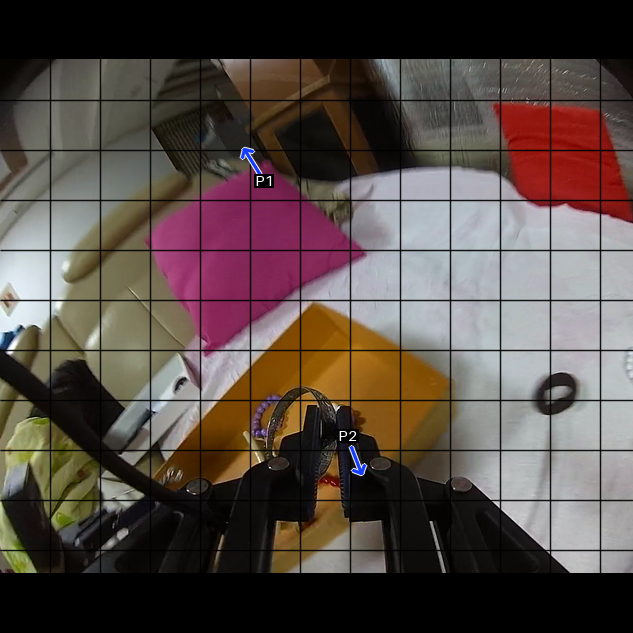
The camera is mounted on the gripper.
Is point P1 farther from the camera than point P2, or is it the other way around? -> Point P1
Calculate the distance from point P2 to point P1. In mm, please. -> 4616 millimeters
